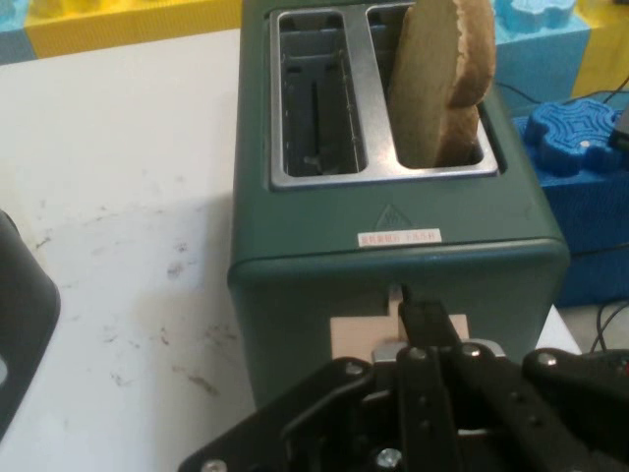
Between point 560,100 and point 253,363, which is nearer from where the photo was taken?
point 253,363

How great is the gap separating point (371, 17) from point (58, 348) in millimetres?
276

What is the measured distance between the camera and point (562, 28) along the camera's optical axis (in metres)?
1.03

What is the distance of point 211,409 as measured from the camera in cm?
34.6

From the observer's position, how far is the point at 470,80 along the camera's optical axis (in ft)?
0.77

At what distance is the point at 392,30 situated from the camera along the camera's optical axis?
32.9 cm

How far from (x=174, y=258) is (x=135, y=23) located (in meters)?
0.56

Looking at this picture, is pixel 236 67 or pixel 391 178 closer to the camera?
pixel 391 178

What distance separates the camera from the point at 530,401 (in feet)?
0.37

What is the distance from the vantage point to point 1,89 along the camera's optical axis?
572mm

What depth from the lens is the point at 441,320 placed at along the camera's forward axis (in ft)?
0.53

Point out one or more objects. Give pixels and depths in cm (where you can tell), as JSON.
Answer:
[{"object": "toaster", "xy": [392, 266], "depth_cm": 21.2}, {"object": "tan lever", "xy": [353, 338]}, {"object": "bread", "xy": [441, 79], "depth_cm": 25.0}]

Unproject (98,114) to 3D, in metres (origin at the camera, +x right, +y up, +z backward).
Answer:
(-0.195, 0.109, -0.540)

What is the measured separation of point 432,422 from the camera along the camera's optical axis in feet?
0.35

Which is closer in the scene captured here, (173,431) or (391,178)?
(391,178)

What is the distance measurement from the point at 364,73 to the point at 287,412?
0.20m

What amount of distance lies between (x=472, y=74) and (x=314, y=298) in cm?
10.6

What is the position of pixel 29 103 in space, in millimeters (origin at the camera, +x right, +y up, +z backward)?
(-264, 122, -555)
